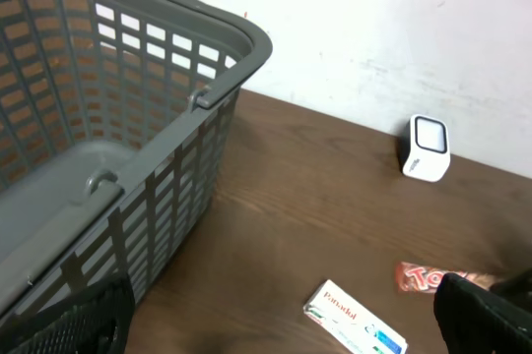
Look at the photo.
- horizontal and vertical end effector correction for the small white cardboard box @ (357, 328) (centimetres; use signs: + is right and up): [9.3, -27.1]
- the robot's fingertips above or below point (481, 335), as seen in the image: above
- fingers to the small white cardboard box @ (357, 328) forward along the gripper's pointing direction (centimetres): 20.1
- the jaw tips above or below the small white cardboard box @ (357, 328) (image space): above
